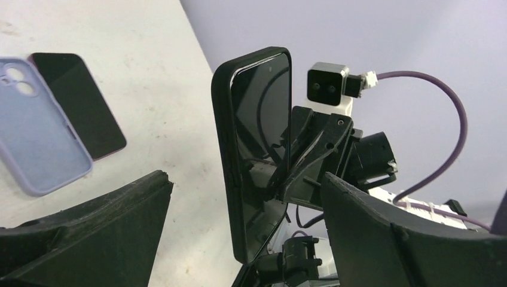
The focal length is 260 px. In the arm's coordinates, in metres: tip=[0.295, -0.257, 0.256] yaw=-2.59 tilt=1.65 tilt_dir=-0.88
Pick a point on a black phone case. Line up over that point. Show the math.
Black phone case: at (224, 73)
Where the gripper would land: (240, 177)
Offset right in the picture: about -0.054 m
Offset up in the picture: about 0.013 m
Picture right, in the arm's axes = (cos(yaw), sin(yaw)) = (cos(-2.59), sin(-2.59)) = (-0.852, -0.524)
Picture up, in the arm's axes = (-sin(yaw), cos(yaw)) = (0.524, -0.852)
Move = offset right * picture right + offset up * picture up = -0.054 * (-0.852, -0.524) + 0.013 * (0.524, -0.852) = (0.053, 0.017) m
Target = tip + move = (0.295, -0.257) + (0.053, 0.017) = (0.348, -0.240) m
Distance to move = sqrt(0.053^2 + 0.017^2) = 0.056 m
Already lined up (within 0.02 m)? 0.056 >= 0.02, so no
